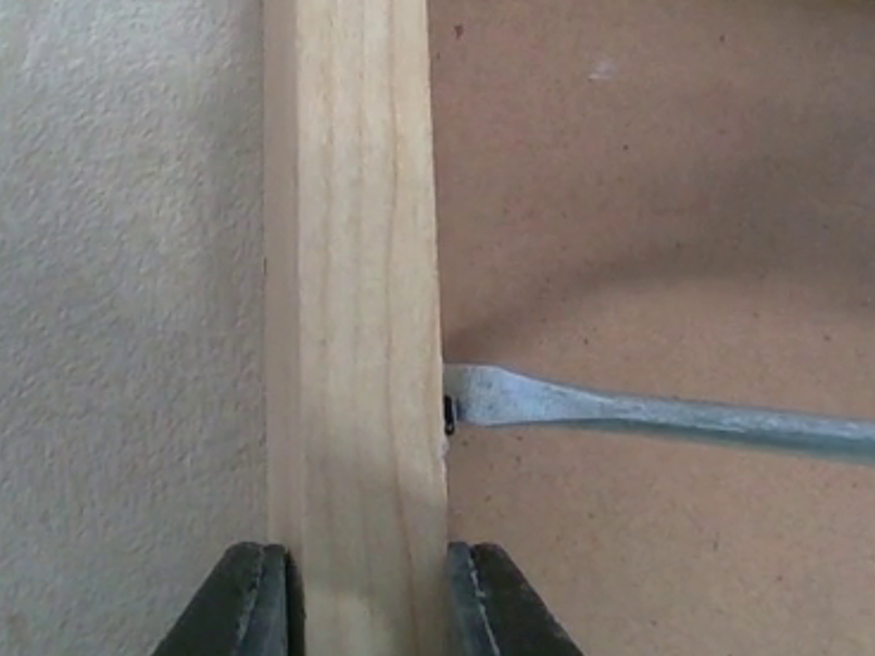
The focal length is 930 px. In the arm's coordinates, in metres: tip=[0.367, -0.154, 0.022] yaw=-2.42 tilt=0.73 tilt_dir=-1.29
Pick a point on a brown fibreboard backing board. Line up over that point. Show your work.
Brown fibreboard backing board: pixel (747, 191)
Where the gripper would land: (370, 600)
Error right in the picture: about 0.051 m
Error up in the picture: about 0.047 m
Picture right, in the arm's axes = (cos(yaw), sin(yaw)) = (cos(-2.42), sin(-2.42)) = (-0.751, -0.661)
Picture up, in the arm's axes = (-sin(yaw), cos(yaw)) = (0.661, -0.751)
Move = error right * picture right + error up * picture up = 0.051 * (-0.751, -0.661) + 0.047 * (0.661, -0.751) = (-0.007, -0.069) m
Target = tip + move = (0.367, -0.154) + (-0.007, -0.069) = (0.360, -0.223) m
Length of the move = sqrt((-0.007)^2 + (-0.069)^2) = 0.069 m
Lined up already (within 0.02 m)? 0.069 >= 0.02, so no
